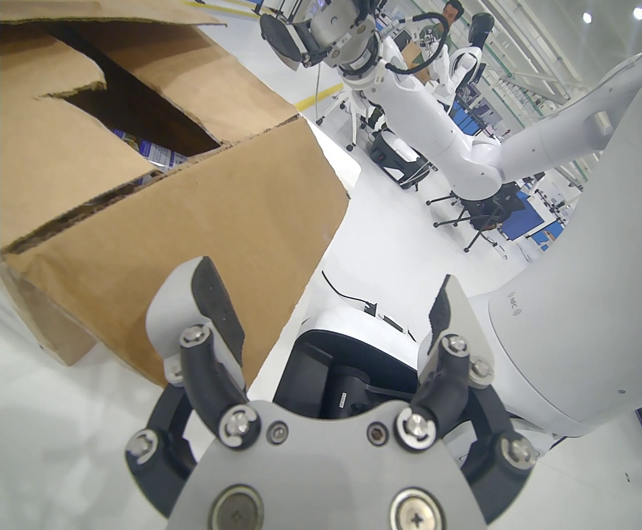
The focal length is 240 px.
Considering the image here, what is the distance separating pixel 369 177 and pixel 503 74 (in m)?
4.947

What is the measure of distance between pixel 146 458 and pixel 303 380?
0.699 m

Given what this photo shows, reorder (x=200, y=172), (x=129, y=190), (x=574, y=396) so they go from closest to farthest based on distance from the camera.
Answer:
(x=129, y=190) → (x=200, y=172) → (x=574, y=396)

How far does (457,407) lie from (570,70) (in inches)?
291.46

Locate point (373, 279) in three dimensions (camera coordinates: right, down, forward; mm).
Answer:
(315, 96, 1647)

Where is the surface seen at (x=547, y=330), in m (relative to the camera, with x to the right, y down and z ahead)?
(0.257, 0.077, 0.266)

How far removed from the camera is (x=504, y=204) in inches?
105.82

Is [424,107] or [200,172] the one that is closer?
[200,172]

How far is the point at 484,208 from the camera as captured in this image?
2.696m

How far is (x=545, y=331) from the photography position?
0.268 metres

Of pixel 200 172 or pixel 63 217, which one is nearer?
pixel 63 217

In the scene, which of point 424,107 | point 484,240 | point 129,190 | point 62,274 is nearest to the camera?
point 62,274

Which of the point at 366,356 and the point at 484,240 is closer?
the point at 366,356

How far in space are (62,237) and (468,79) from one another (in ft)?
9.467

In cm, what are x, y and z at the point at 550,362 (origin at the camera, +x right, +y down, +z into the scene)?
(25.9, 11.3, 26.1)

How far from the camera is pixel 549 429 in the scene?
0.946 feet

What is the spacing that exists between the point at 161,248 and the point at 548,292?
389mm

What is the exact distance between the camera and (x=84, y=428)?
0.540 feet

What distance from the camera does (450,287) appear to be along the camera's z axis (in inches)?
4.31

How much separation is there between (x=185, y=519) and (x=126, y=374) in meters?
0.214

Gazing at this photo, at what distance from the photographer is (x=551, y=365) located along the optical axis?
26.0cm

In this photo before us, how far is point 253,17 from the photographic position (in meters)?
2.880

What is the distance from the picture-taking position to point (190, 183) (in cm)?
14.0
